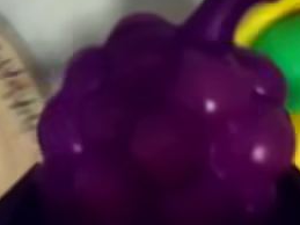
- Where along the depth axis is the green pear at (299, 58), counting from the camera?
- Approx. 26.2 cm.
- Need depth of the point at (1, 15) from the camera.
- Approx. 33.9 cm.
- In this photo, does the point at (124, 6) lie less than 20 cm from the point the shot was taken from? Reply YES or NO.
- NO.
